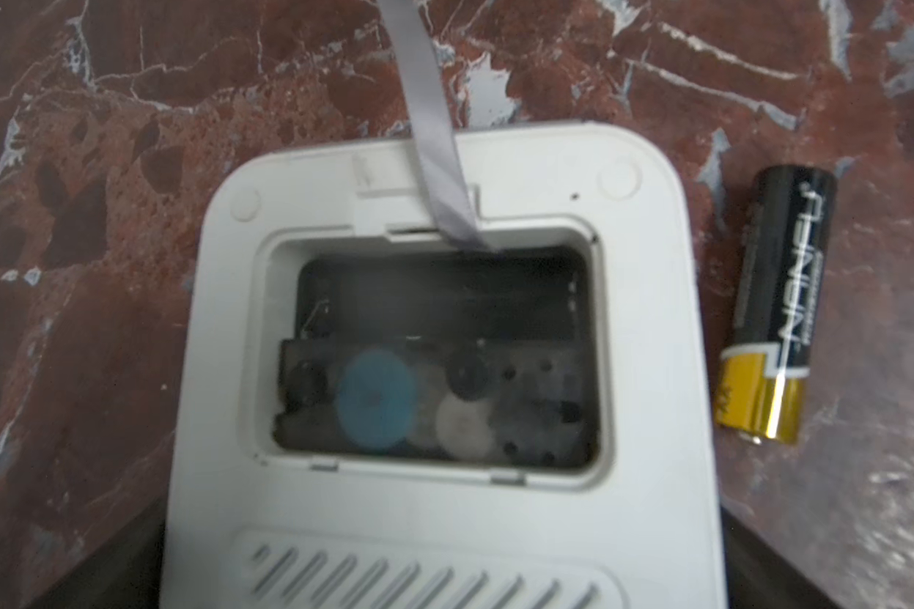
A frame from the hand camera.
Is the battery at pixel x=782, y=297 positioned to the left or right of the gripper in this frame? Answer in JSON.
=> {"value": "right"}
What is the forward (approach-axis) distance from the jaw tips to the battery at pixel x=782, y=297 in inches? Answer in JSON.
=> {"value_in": 0.6}
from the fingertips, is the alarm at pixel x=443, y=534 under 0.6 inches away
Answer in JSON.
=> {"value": false}
